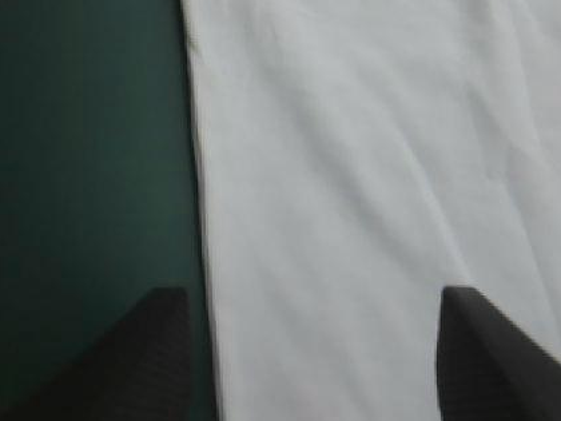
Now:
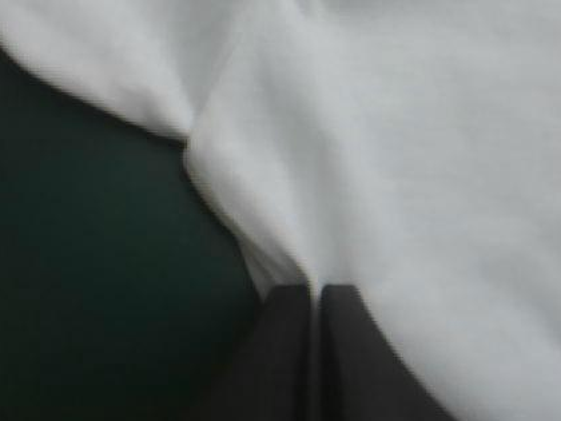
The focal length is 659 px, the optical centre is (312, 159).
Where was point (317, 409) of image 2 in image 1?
on the gripper
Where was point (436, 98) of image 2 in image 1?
out of view
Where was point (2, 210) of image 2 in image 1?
out of view
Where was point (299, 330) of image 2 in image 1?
on the gripper
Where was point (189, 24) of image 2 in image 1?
out of view
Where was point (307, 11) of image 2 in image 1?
out of view
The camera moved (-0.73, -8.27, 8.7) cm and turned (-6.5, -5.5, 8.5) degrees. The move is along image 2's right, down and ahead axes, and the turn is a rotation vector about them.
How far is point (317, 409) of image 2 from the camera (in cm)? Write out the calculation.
Same point in image 1: it moves with the camera, so can't triangulate
Depth ~ 11.9 cm
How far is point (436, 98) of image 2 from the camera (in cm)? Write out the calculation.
Same point in image 1: out of view, so can't triangulate
Depth ~ 13.9 cm
